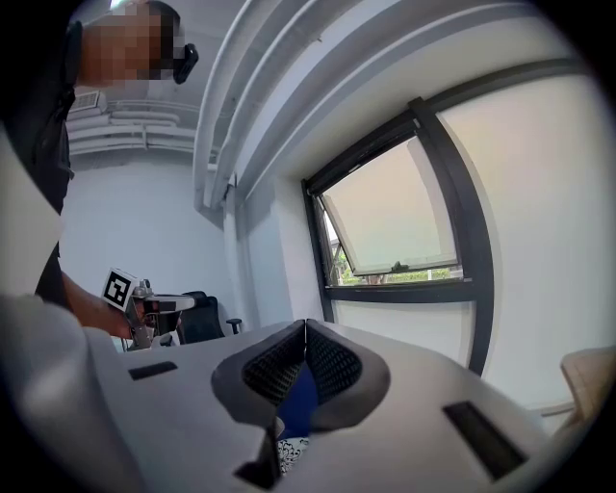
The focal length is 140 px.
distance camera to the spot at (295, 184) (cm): 98.4
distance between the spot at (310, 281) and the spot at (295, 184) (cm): 68.0
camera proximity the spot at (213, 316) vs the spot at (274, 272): spot at (274, 272)
